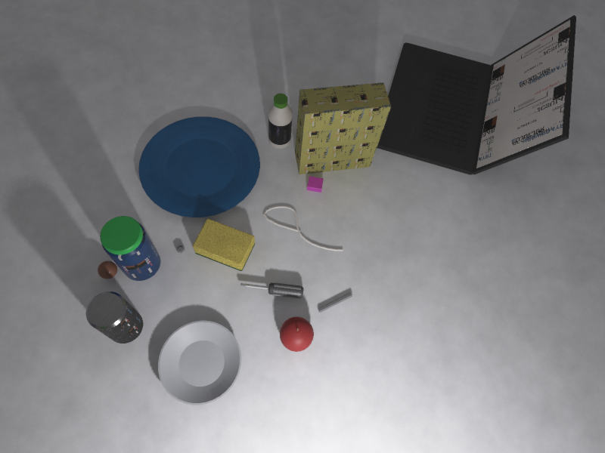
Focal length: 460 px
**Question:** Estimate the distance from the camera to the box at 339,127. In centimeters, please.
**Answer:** 91.8

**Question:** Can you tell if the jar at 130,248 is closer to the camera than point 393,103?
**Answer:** Yes

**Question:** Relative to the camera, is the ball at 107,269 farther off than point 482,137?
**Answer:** No

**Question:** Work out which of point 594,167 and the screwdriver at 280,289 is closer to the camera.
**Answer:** screwdriver at 280,289

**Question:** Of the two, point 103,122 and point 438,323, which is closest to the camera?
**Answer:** point 438,323

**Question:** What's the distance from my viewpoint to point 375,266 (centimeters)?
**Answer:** 97.0

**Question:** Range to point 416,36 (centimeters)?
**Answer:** 127.1

